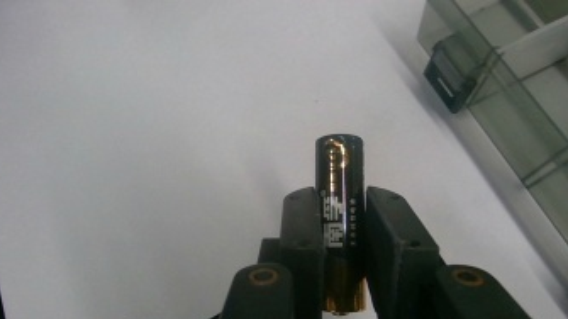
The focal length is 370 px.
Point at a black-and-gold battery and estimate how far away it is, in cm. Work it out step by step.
Position in the image: (339, 155)
Edge pixels: (339, 134), (339, 314)
Span in the image = 314 - 134 = 180 px
Real span ≈ 4.5 cm
Distance = focal length * real span / span in the image = 370 * 4.5 / 180 = 9.2 cm
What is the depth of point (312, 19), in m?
0.209
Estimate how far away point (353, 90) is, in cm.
19.4
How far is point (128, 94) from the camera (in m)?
0.204
